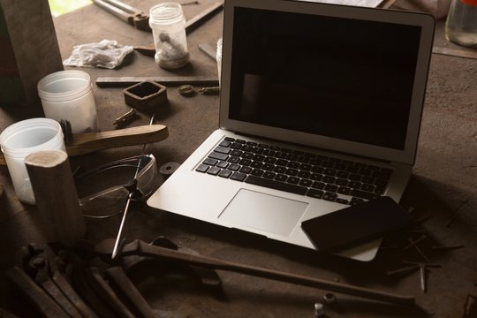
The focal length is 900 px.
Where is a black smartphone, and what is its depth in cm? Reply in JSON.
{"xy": [355, 224], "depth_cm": 116.2}
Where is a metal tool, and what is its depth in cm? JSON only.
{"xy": [246, 268], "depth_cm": 112.7}
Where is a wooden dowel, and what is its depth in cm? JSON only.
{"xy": [56, 196], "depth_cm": 116.3}
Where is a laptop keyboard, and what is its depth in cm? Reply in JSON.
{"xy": [296, 170], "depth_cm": 127.4}
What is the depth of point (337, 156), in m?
1.29
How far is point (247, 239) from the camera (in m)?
1.21
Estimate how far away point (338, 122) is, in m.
1.29
